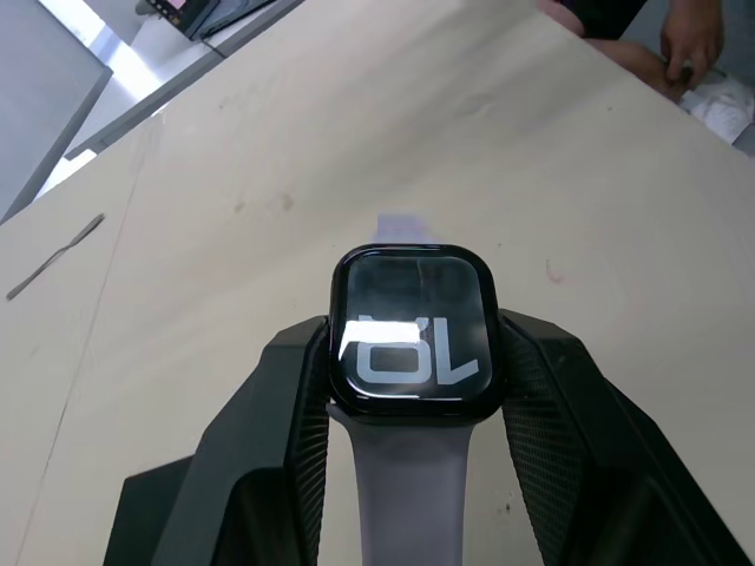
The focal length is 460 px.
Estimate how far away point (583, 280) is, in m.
0.18
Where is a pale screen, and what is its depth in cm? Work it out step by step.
Pixel: (417, 333)
Edges: (342, 326), (485, 329)
Span in pixels = sqrt((485 - 342)^2 + (329 - 326)^2) = 143 px
Real span ≈ 2.7 cm
Depth = focal length * real span / span in pixels = 460 * 2.7 / 143 = 8.7 cm
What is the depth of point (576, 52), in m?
0.27
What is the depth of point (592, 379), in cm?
7.0
